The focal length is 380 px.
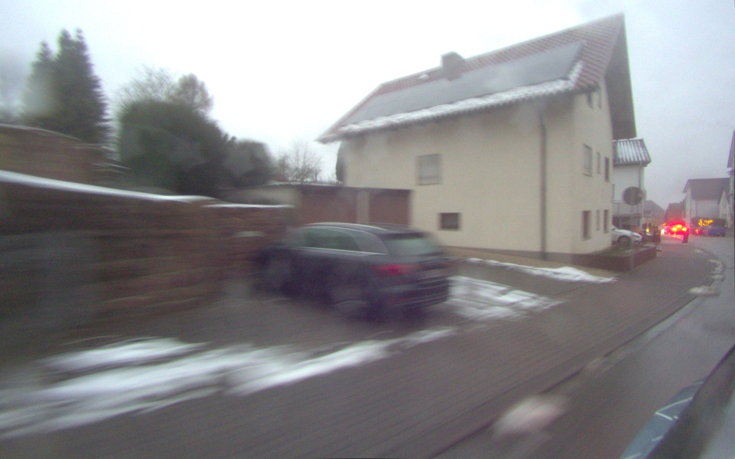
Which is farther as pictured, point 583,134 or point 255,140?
point 255,140

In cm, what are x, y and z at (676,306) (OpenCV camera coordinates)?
(596, 149, 722)

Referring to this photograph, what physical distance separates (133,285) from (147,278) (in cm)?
21

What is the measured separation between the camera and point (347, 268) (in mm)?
5802

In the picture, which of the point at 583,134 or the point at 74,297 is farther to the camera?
the point at 583,134

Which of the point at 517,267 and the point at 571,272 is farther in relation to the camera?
the point at 517,267

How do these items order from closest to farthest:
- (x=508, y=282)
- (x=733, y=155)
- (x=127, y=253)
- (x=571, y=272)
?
(x=127, y=253) < (x=508, y=282) < (x=571, y=272) < (x=733, y=155)

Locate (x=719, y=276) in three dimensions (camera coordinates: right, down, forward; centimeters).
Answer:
(1096, 153, 1168)

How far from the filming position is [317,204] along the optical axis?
36.6 feet

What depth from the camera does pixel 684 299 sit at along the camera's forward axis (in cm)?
787

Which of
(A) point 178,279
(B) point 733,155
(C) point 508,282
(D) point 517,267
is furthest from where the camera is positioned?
(B) point 733,155

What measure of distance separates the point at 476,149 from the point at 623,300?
9190 mm

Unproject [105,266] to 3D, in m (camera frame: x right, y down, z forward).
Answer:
(-3.44, 0.54, 5.09)

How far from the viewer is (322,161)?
69.6 metres

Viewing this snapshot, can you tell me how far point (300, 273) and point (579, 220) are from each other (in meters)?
11.6

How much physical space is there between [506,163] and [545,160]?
1447 mm

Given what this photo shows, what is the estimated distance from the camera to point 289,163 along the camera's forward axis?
67.9 meters

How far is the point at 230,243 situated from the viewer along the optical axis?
919 cm

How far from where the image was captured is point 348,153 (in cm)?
2031

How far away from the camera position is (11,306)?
4.35 meters

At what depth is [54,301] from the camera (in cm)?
459

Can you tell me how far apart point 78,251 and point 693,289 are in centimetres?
1247

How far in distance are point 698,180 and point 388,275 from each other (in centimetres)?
9537
